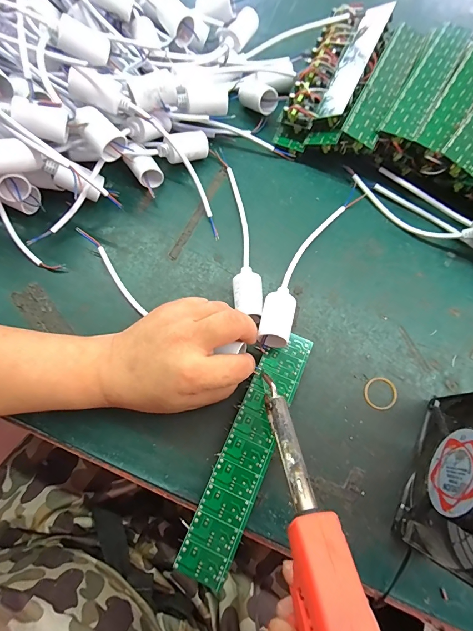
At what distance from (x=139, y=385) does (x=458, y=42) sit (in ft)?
1.691

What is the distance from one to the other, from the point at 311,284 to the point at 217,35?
1.115 feet

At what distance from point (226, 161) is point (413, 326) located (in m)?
0.270

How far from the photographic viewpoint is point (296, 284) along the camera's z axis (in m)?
0.340

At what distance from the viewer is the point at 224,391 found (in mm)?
277

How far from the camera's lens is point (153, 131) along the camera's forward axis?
357mm

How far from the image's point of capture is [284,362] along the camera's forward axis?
0.985 ft

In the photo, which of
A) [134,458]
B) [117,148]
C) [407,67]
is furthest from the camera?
[407,67]

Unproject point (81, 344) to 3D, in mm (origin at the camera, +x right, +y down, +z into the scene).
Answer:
(-124, 23, 268)

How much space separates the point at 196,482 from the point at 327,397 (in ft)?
0.445

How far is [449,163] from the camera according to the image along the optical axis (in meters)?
0.323

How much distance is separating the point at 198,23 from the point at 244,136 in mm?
148

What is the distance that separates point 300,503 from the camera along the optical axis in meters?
0.204

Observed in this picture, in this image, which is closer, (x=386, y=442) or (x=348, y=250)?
(x=386, y=442)

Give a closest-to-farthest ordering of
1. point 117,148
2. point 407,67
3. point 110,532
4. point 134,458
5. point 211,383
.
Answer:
point 211,383
point 134,458
point 117,148
point 110,532
point 407,67

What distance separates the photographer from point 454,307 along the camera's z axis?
337 millimetres

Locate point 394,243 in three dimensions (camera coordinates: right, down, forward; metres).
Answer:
(0.171, -0.078, 0.360)

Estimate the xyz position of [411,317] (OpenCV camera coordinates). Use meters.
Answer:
(0.175, 0.002, 0.332)

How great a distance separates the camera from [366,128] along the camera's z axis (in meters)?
0.349

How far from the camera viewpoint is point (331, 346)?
1.049 ft

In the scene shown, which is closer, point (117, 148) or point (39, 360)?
point (39, 360)

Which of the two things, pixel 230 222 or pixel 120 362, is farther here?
pixel 230 222

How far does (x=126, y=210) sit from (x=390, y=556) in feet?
1.318
